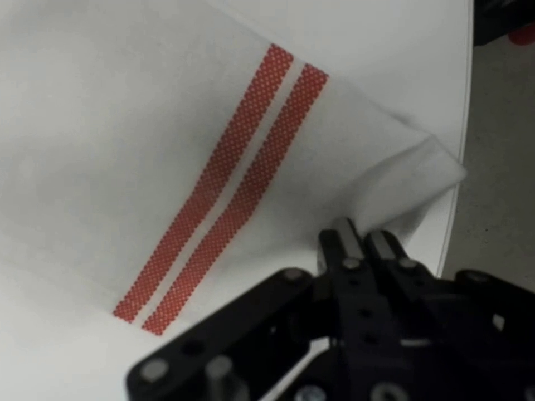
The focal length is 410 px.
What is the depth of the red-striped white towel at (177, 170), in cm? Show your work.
Physical size ≈ 14.2 cm
Opposite edges: (102, 306), (254, 35)
Size in pixels = √((254 - 102)² + (306 - 35)²) = 311 px
Distance from the camera = focal length × physical size / size in pixels = 410 × 14.2 / 311 = 18.7 cm
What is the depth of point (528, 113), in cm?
86.9
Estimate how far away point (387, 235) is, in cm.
15.5
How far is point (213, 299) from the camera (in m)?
0.191
